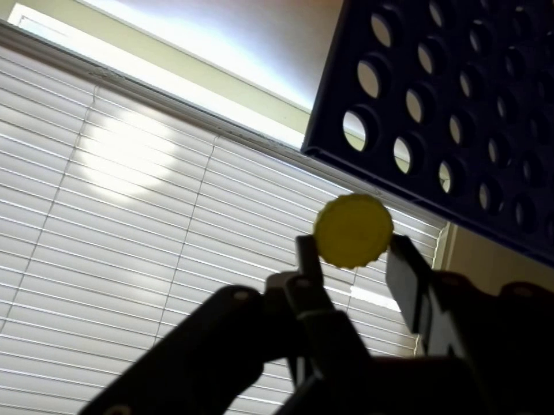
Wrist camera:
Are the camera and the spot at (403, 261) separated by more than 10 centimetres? yes
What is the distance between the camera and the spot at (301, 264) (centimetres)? roughly 14.1 centimetres
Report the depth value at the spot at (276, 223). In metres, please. roughly 0.725 metres
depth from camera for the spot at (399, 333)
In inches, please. roughly 31.6 inches
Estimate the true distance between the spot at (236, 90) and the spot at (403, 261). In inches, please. roughly 24.7 inches
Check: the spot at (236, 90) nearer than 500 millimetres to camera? no
